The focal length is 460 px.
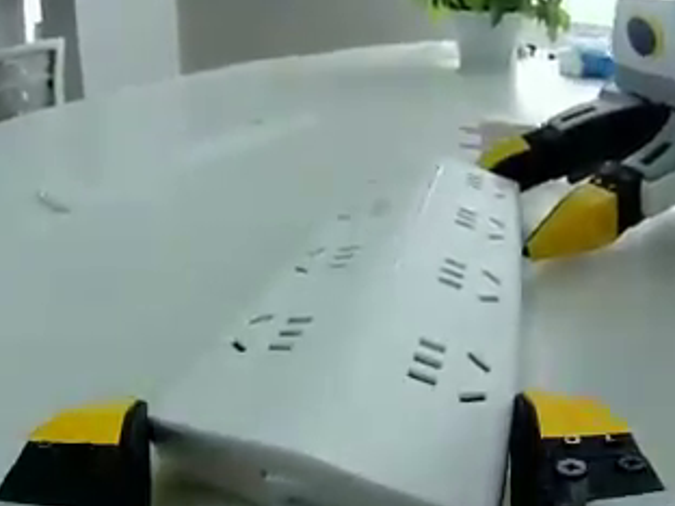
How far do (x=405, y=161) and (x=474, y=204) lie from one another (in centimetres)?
15.8

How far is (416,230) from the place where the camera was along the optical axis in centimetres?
17.1

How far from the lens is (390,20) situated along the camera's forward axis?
2.357 meters

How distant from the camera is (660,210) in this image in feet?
0.628

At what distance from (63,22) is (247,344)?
2794 mm

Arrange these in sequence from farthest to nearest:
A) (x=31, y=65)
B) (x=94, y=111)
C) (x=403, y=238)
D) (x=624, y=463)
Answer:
(x=31, y=65), (x=94, y=111), (x=403, y=238), (x=624, y=463)

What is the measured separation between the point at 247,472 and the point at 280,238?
0.161 metres

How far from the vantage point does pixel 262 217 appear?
0.268 metres

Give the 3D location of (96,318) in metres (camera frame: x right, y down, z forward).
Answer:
(-0.105, 0.032, 0.180)

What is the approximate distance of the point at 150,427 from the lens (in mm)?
103

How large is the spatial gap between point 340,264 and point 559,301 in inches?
3.93

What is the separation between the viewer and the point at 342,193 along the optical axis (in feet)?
0.973

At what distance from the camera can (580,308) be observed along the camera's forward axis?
178 millimetres

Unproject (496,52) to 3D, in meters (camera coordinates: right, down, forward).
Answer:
(0.336, -0.406, 0.845)

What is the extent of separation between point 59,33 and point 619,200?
289.6cm

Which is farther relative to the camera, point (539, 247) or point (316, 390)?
point (539, 247)

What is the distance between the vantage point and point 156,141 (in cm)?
43.3

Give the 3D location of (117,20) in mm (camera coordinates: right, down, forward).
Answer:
(-1257, -1294, 2143)

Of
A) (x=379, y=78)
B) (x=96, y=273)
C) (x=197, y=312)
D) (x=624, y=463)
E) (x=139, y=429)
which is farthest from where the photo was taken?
(x=379, y=78)

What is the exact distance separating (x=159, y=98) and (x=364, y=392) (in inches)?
27.92

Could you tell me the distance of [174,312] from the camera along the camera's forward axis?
186 mm

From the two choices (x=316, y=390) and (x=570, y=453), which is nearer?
(x=570, y=453)
